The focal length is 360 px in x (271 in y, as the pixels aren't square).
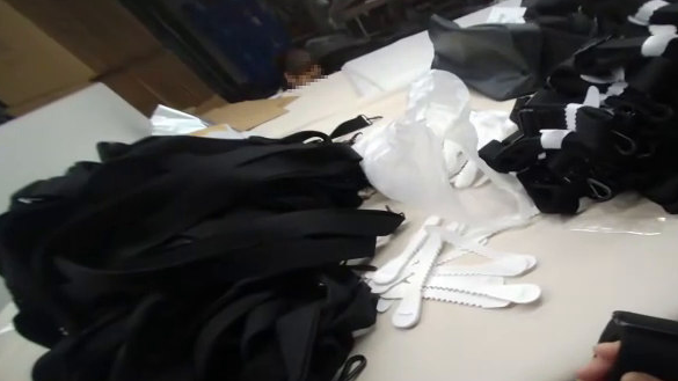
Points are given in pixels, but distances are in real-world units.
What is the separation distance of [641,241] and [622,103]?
208mm

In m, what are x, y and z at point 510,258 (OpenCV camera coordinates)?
(0.195, 0.102, 0.381)

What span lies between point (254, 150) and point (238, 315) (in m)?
0.29

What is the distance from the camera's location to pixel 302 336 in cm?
35.3

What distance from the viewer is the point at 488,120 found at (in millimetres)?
650

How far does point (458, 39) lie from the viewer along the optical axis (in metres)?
0.91

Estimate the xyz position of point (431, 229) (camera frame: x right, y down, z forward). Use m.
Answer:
(0.123, 0.069, 0.486)

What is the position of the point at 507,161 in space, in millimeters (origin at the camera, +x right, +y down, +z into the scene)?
(216, -56, 449)

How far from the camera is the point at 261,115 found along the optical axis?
1576 millimetres

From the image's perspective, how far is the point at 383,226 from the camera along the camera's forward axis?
1.746ft

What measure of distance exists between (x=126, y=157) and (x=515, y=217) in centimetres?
47.5

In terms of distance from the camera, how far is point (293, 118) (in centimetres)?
139.4

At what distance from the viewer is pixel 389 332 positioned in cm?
38.2

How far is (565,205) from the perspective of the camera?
39.7 centimetres

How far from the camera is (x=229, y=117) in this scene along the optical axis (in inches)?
67.64
